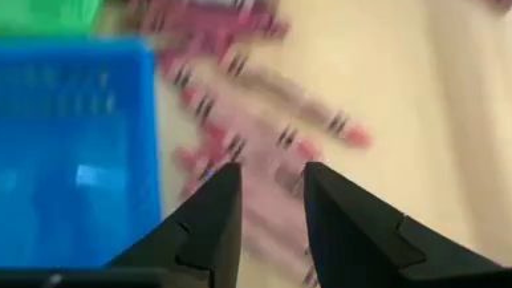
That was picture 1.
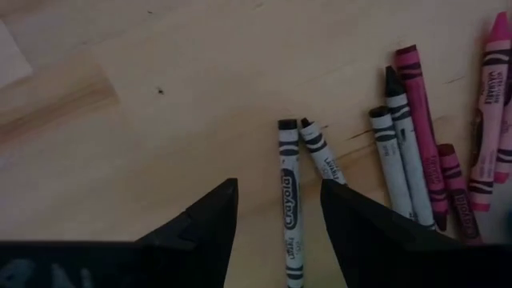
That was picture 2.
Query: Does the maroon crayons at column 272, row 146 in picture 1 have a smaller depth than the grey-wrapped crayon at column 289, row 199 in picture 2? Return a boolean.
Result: false
